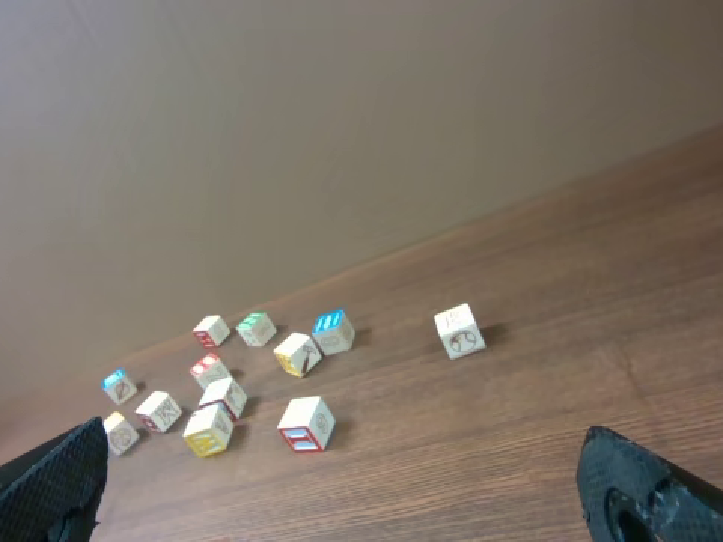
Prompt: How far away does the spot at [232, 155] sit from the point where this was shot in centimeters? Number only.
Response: 60.0

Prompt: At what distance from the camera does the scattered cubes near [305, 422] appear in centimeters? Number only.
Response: 36.5

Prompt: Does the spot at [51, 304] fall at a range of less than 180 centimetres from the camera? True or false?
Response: true

